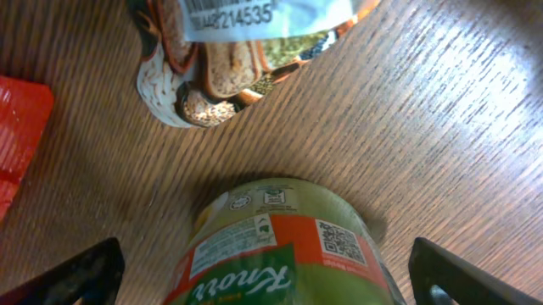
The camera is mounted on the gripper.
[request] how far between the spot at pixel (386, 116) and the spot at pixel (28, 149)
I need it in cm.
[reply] I'd say 11.2 cm.
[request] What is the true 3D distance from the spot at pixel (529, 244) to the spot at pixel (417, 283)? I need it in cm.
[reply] That's roughly 6.5 cm.
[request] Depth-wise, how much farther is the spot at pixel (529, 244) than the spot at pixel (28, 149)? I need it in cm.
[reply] Approximately 2.5 cm.
